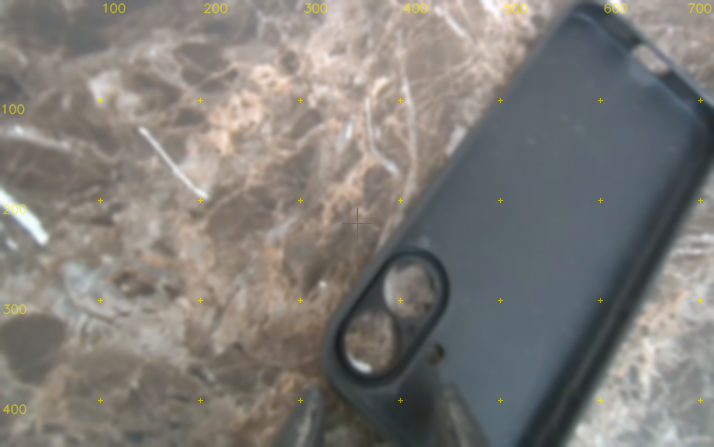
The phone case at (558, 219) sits 11 centimetres from the camera.
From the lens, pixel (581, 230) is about 11 centimetres away.
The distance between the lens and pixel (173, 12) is 11 centimetres.
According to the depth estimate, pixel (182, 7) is 11 centimetres from the camera.
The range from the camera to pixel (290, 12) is 11 centimetres.
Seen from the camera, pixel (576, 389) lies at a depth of 10 centimetres.
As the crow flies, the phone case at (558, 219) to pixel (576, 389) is 5 centimetres.
